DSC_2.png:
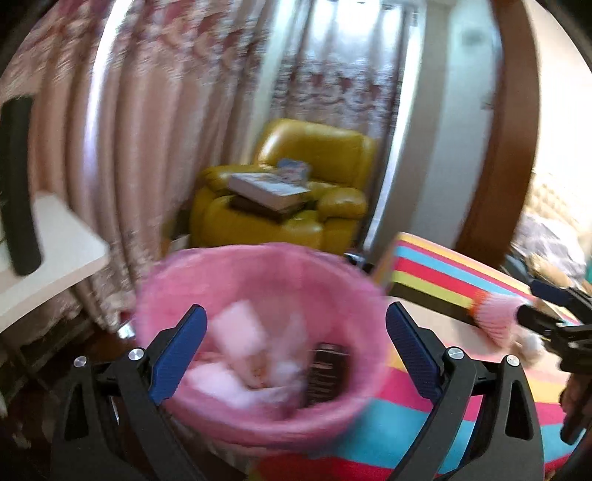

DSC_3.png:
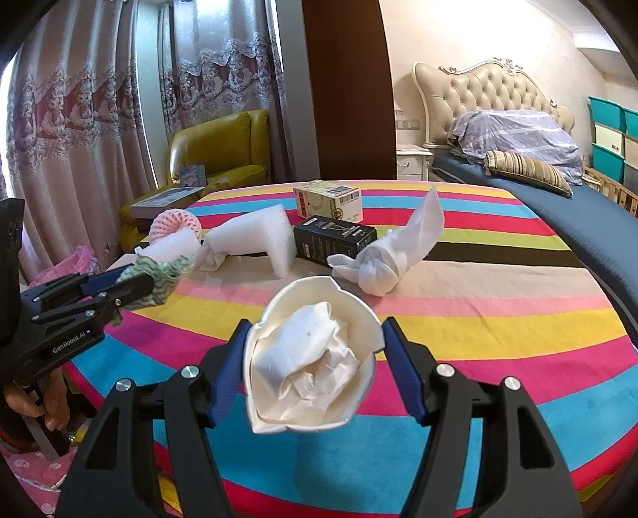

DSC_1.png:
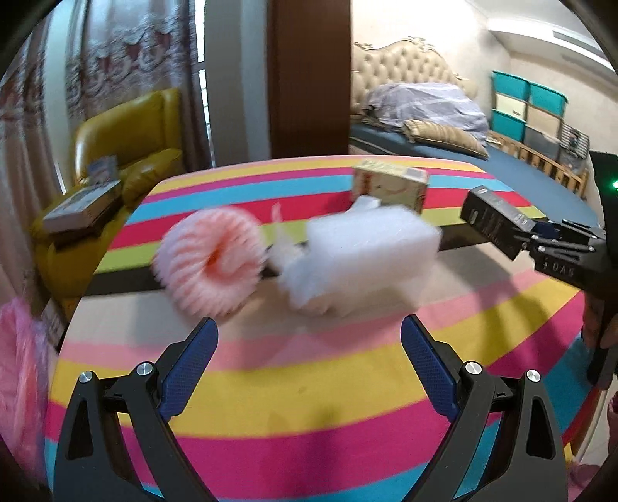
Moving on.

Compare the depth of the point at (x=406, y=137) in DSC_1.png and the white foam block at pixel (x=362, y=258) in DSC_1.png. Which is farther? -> Of the point at (x=406, y=137) in DSC_1.png and the white foam block at pixel (x=362, y=258) in DSC_1.png, the one with the larger depth is the point at (x=406, y=137) in DSC_1.png.
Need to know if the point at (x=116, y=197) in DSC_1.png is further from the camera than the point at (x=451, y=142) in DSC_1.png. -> No
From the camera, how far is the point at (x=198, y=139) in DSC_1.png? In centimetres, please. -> The camera depth at the point at (x=198, y=139) in DSC_1.png is 138.6 centimetres.
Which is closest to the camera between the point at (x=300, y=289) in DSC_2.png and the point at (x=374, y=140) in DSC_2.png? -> Depth-wise, of the point at (x=300, y=289) in DSC_2.png and the point at (x=374, y=140) in DSC_2.png, the nearer is the point at (x=300, y=289) in DSC_2.png.
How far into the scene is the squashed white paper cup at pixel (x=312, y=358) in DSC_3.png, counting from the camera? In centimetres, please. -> Looking through the camera, the squashed white paper cup at pixel (x=312, y=358) in DSC_3.png is about 9.6 centimetres away.
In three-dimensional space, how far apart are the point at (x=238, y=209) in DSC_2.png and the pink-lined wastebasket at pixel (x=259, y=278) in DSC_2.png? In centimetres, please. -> The point at (x=238, y=209) in DSC_2.png and the pink-lined wastebasket at pixel (x=259, y=278) in DSC_2.png are 81.4 centimetres apart.
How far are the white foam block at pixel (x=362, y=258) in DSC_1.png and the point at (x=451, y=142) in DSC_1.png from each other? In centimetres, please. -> The white foam block at pixel (x=362, y=258) in DSC_1.png and the point at (x=451, y=142) in DSC_1.png sit about 145.3 centimetres from each other.
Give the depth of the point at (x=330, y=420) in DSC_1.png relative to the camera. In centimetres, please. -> Measured from the camera, the point at (x=330, y=420) in DSC_1.png is 11.6 centimetres away.
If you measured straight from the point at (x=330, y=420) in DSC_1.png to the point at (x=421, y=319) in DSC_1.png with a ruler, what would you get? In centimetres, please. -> The point at (x=421, y=319) in DSC_1.png lies at a distance from the point at (x=330, y=420) in DSC_1.png of about 10.4 centimetres.
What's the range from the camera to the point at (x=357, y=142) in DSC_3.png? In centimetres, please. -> The point at (x=357, y=142) in DSC_3.png is at a depth of 75.4 centimetres.
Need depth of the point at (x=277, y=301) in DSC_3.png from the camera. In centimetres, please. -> The point at (x=277, y=301) in DSC_3.png appears at a camera distance of 11.9 centimetres.
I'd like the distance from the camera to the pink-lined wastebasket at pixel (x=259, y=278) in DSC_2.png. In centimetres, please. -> The depth of the pink-lined wastebasket at pixel (x=259, y=278) in DSC_2.png is 31.2 centimetres.
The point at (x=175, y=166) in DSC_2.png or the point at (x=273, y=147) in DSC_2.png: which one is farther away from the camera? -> Of the point at (x=175, y=166) in DSC_2.png and the point at (x=273, y=147) in DSC_2.png, the more remote from the camera is the point at (x=273, y=147) in DSC_2.png.
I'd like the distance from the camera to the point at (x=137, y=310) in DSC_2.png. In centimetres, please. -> From where the picture was taken, the point at (x=137, y=310) in DSC_2.png is about 15.7 centimetres away.
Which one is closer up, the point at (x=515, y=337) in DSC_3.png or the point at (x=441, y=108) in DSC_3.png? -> Weighing the point at (x=515, y=337) in DSC_3.png against the point at (x=441, y=108) in DSC_3.png for camera distance, the nearer is the point at (x=515, y=337) in DSC_3.png.
